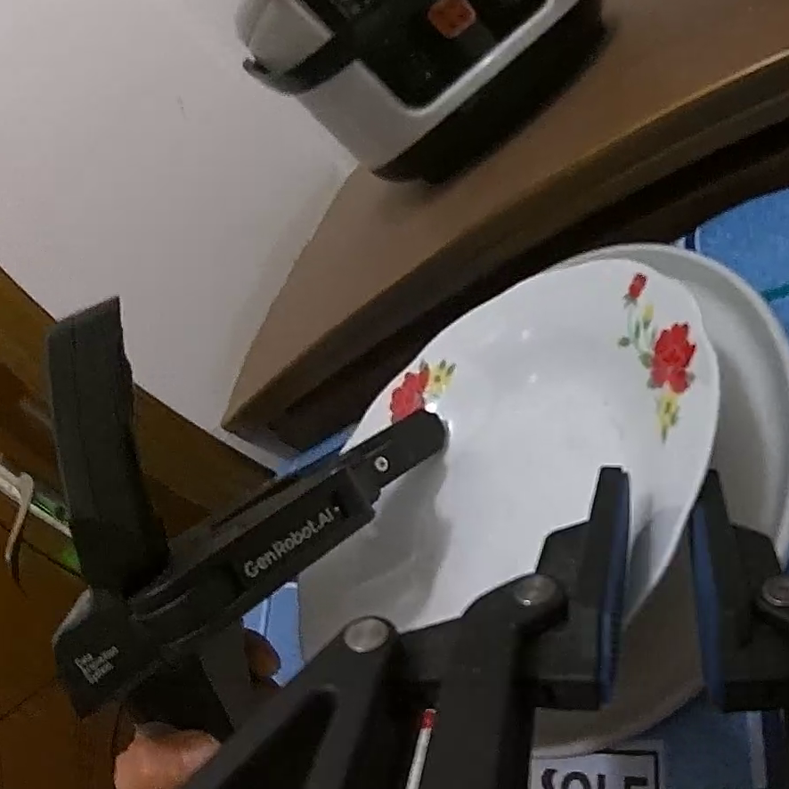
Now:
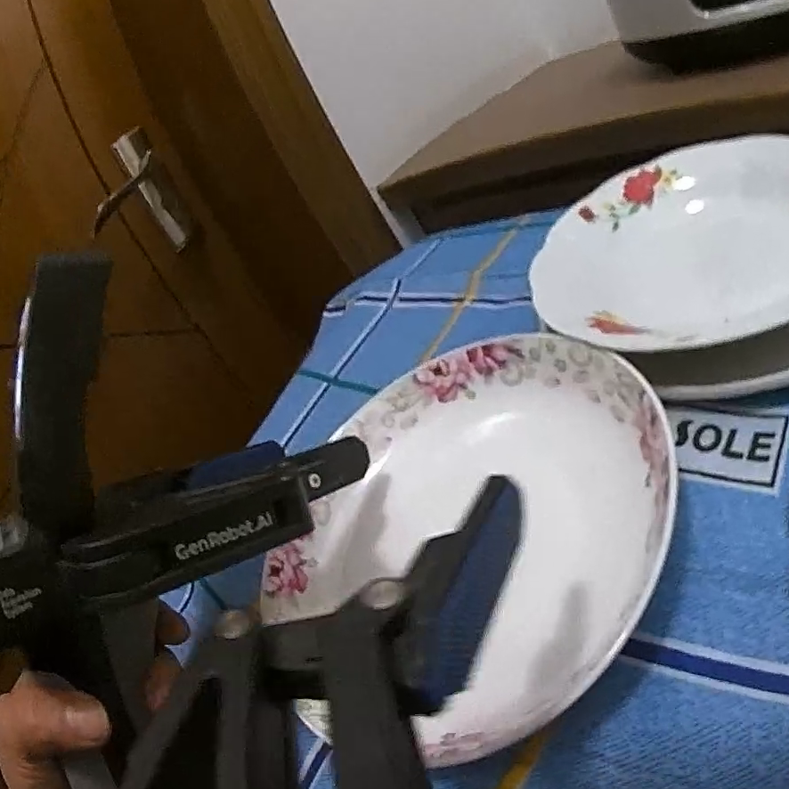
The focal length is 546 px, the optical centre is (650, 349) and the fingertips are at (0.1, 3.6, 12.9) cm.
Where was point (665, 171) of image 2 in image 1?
[433, 367]
